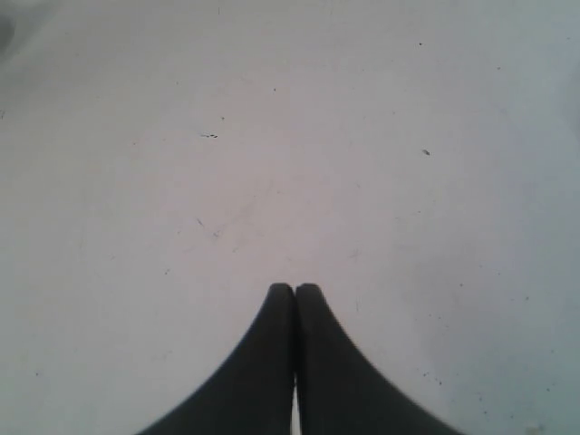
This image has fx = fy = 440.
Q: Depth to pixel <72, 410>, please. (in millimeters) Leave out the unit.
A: 243
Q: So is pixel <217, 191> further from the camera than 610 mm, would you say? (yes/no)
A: No.
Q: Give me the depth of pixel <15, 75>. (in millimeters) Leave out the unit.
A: 463
